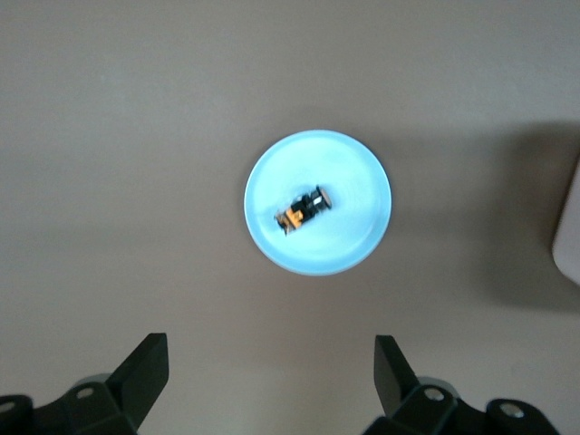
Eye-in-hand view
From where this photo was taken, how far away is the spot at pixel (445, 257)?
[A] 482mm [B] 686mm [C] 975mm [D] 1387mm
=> A
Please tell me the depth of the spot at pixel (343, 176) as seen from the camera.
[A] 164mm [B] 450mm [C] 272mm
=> B
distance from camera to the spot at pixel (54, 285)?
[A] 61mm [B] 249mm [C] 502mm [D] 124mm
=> C
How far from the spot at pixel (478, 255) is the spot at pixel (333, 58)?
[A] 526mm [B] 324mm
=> B
